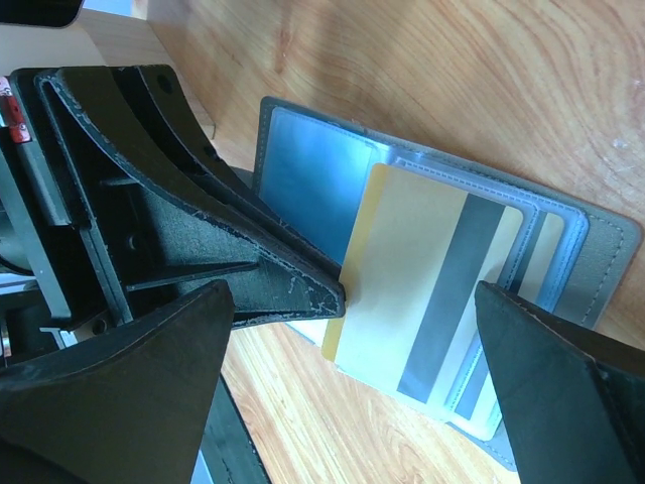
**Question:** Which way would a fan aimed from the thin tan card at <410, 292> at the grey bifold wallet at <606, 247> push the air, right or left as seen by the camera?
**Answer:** right

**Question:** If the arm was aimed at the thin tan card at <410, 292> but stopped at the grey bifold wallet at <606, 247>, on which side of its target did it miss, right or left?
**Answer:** right

